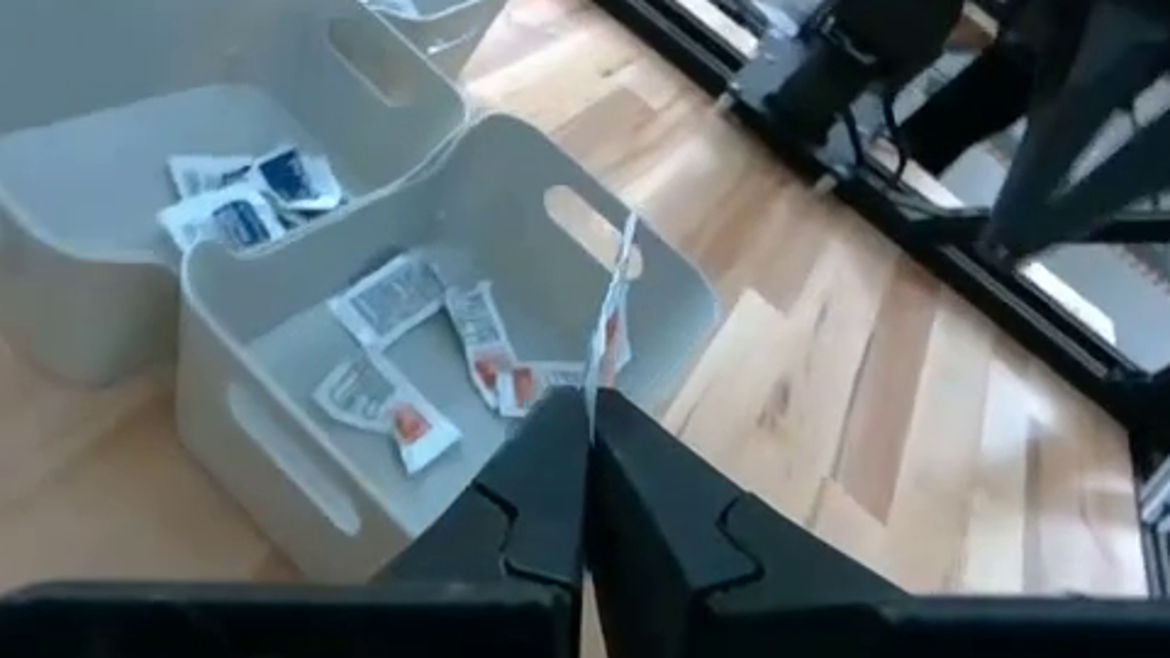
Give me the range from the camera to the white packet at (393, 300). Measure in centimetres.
35.9 cm.
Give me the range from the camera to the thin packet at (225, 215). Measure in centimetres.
33.7 cm.
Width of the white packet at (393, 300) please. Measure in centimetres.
3.0 cm.
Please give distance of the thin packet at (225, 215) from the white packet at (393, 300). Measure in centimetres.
8.1 cm.
